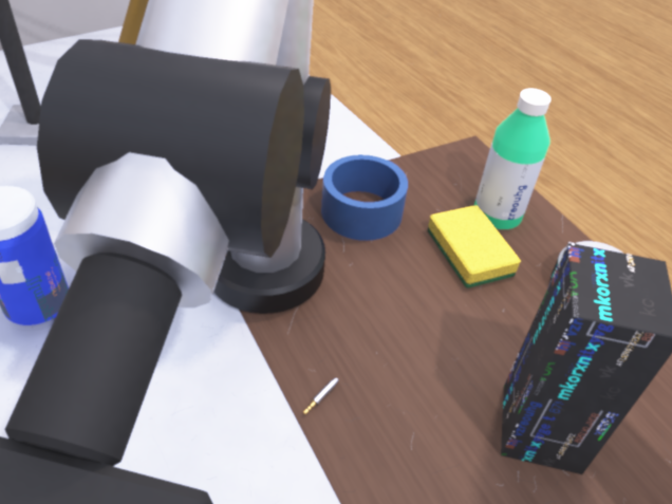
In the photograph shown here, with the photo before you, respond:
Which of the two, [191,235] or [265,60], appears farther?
[265,60]

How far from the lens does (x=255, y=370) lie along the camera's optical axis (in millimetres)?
576

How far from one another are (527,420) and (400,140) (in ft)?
6.516

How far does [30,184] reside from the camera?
73.6 cm

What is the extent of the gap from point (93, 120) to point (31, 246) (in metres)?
0.309

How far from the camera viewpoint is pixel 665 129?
8.408ft

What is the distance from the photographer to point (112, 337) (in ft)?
0.815

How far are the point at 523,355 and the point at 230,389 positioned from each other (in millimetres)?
253

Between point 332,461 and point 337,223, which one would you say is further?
point 337,223

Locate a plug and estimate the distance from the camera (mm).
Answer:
(322,394), 554 mm

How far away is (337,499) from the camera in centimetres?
49.7

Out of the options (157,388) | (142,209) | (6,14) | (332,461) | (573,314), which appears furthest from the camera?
(6,14)

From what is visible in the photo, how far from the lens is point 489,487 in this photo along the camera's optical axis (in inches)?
20.11

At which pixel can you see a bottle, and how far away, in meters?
(515, 161), 0.665 meters

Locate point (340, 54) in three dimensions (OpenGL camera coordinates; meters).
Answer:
(0.021, 0.882, -2.830)

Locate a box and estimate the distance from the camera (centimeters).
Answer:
(586, 356), 42.3 centimeters

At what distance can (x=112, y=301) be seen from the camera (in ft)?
0.831

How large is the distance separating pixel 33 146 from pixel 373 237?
44.0 cm

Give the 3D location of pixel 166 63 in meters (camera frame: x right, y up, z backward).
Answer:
(-0.076, 0.084, -0.283)

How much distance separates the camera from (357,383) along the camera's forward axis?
1.878 ft
